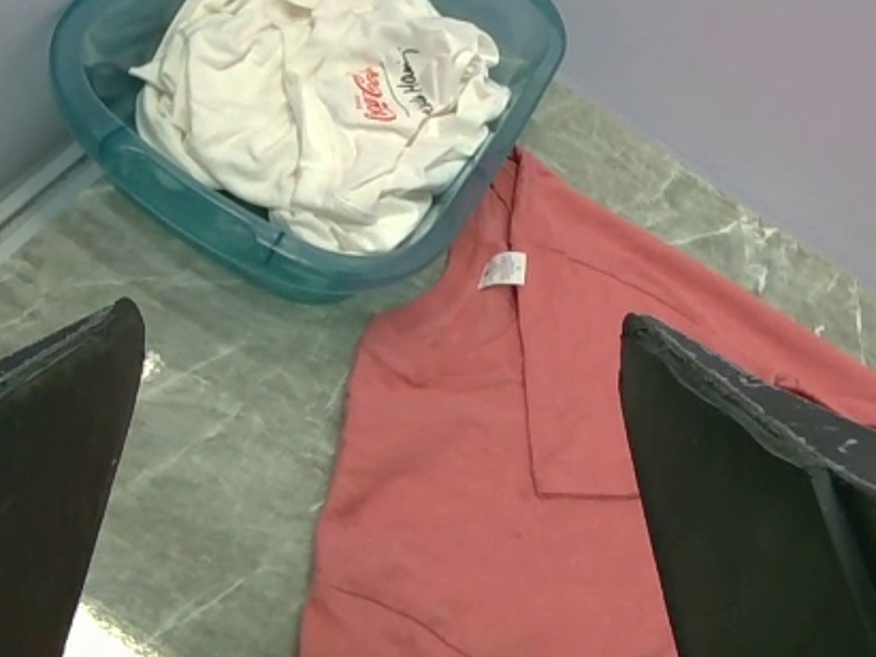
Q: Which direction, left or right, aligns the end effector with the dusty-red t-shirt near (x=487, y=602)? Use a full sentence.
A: To grasp the dusty-red t-shirt near (x=487, y=602), the jaws have to slide right.
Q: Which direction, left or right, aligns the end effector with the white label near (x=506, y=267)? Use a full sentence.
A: To grasp the white label near (x=506, y=267), the jaws have to slide right.
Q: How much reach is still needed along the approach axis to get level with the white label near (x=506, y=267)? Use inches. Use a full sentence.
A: The white label near (x=506, y=267) lies ahead of the gripper tips, along the gripper axis, by 10.3 in.
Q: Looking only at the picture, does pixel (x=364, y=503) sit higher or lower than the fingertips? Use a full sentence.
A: Pixel (x=364, y=503) is lower in the picture.
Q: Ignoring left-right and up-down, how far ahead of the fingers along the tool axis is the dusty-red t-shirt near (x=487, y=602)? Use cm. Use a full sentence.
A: The gripper's remaining advance to be level with the dusty-red t-shirt near (x=487, y=602) is 4.8 cm.
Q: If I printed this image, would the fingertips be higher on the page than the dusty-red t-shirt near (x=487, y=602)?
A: Yes.
